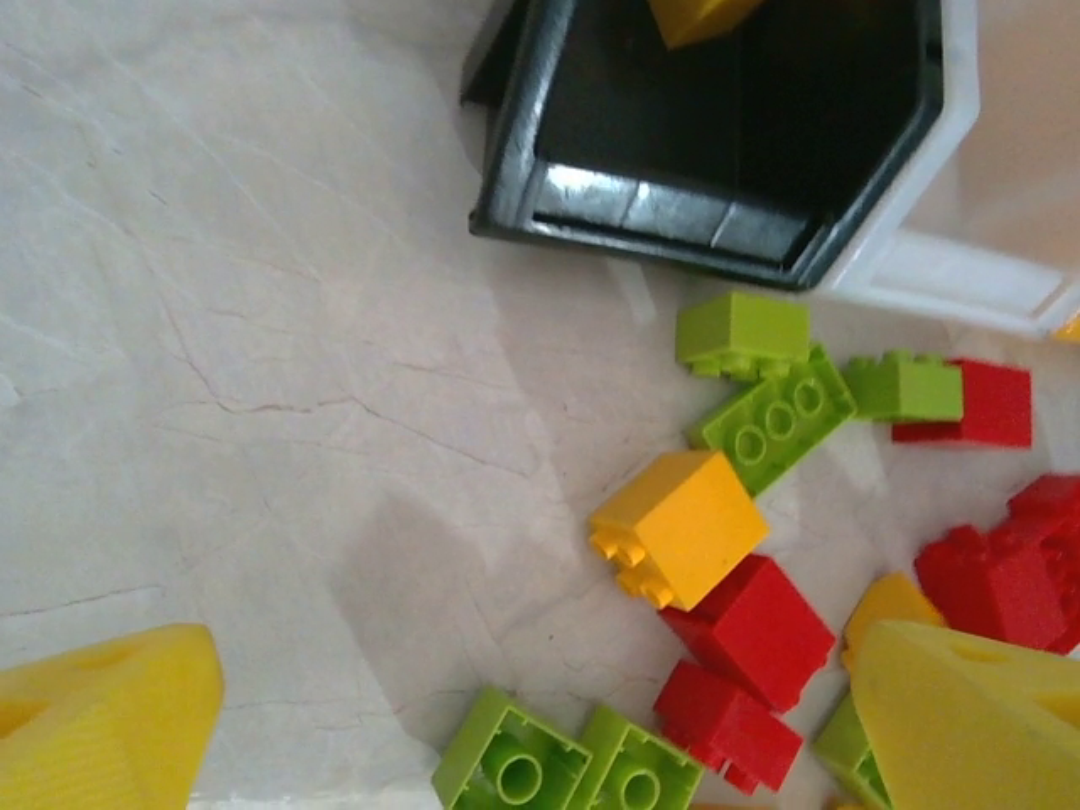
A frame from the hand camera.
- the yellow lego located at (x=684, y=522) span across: 5.1cm
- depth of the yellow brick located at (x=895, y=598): 24.6cm
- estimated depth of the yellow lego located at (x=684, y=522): 19.7cm
